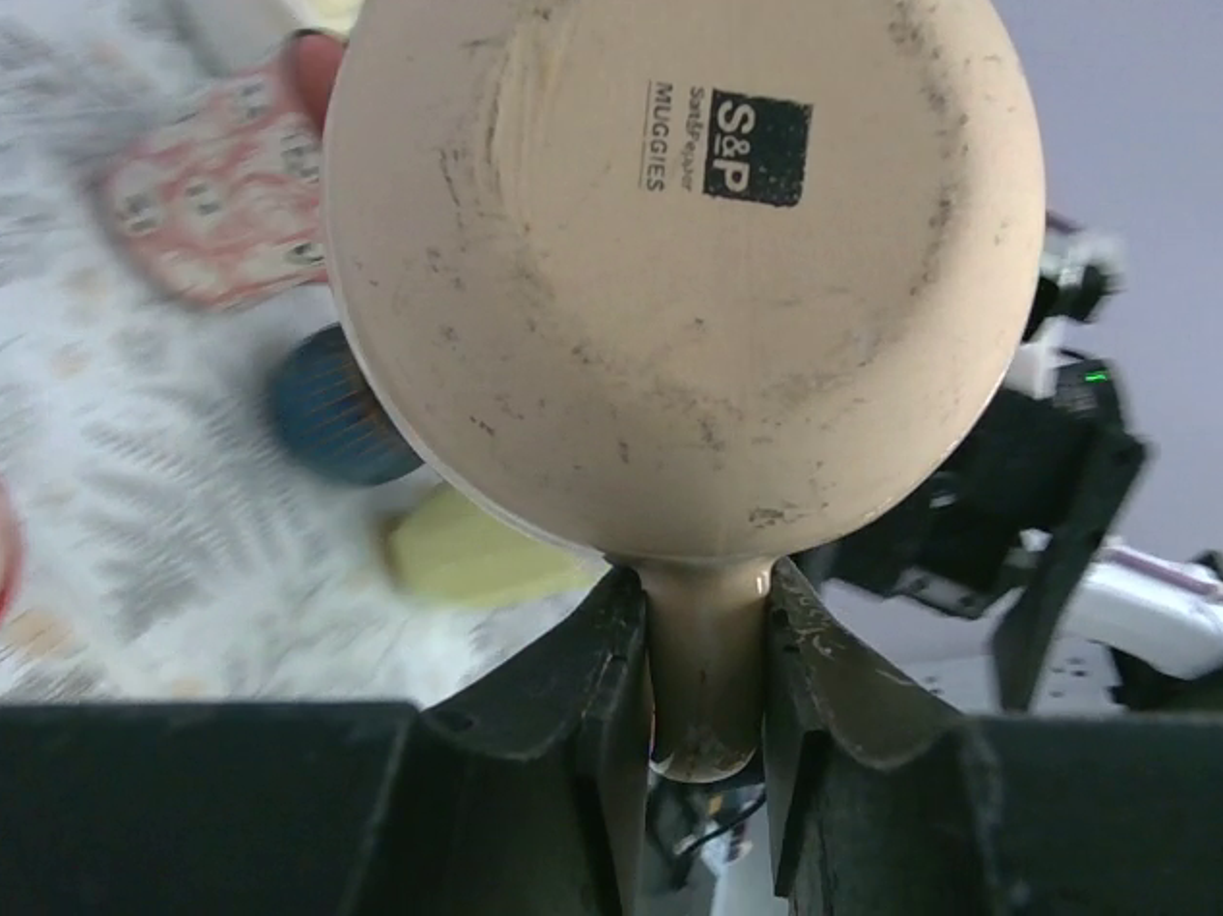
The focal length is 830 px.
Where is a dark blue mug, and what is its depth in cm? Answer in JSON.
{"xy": [335, 428], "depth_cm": 39.8}
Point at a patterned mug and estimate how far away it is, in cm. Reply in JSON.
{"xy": [209, 190], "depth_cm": 35.0}
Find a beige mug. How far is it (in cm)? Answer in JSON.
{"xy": [686, 190], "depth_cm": 8.0}
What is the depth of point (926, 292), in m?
0.08
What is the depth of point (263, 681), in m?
0.37
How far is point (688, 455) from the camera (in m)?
0.09
